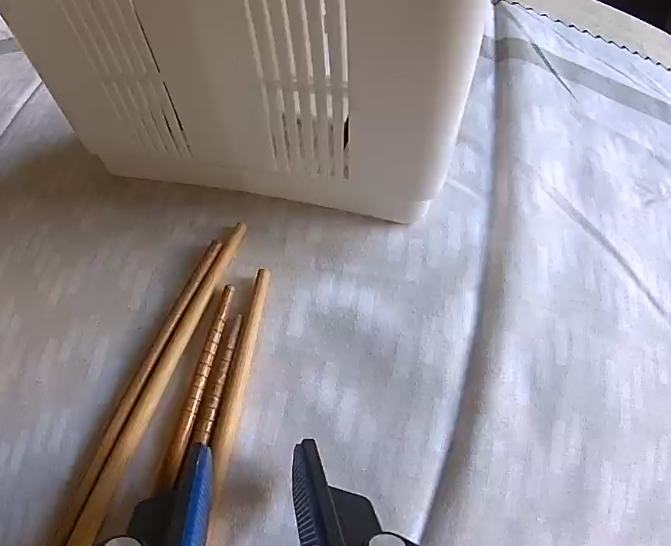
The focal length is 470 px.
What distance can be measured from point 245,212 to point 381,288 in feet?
0.19

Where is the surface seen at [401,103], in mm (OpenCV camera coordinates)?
(18, -44, 117)

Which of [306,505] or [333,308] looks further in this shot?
[333,308]

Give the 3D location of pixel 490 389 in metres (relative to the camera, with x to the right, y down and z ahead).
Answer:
(0.050, 0.034, 0.140)

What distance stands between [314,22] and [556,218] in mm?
121

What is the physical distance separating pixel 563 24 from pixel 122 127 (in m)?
0.27

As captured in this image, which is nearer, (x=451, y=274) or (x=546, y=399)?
(x=546, y=399)

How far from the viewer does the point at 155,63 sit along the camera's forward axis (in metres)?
0.12

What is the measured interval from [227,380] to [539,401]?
0.10 m

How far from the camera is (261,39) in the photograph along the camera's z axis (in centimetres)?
10.6

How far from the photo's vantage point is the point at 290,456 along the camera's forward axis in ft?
0.42

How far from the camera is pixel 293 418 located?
0.443 feet

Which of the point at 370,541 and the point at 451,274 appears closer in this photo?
the point at 370,541

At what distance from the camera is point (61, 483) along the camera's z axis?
0.12 m

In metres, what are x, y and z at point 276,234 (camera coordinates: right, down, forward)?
(-0.021, -0.014, 0.166)

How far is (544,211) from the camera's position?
17.4cm

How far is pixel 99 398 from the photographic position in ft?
0.45

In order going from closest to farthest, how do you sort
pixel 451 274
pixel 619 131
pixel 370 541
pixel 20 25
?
pixel 370 541, pixel 20 25, pixel 451 274, pixel 619 131

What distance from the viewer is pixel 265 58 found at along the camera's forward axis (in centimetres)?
11.2

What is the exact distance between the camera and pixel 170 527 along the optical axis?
0.253 feet

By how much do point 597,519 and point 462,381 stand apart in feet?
0.22

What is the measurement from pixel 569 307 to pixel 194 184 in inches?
5.72

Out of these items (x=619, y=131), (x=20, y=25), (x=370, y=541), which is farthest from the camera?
(x=619, y=131)
